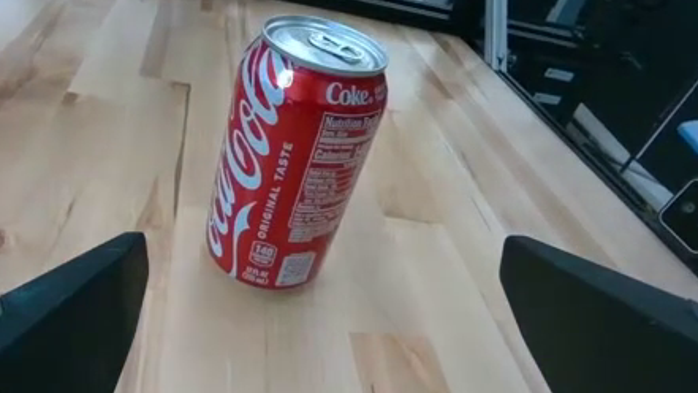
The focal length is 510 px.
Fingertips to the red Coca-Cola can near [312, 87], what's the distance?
Around 0.102 m, I'd say.
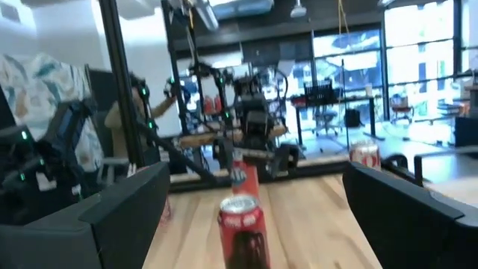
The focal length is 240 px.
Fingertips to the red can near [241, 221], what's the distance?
Around 0.227 m, I'd say.
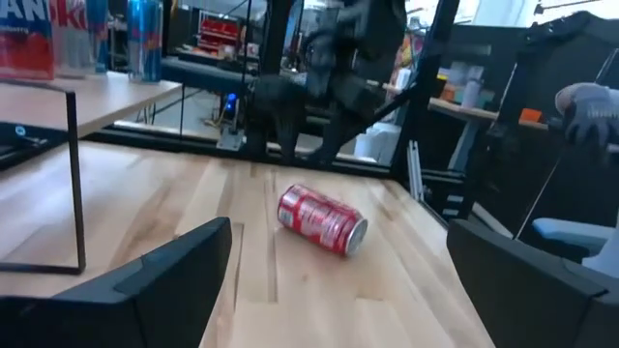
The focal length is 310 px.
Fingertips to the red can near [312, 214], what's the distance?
Around 0.329 m, I'd say.
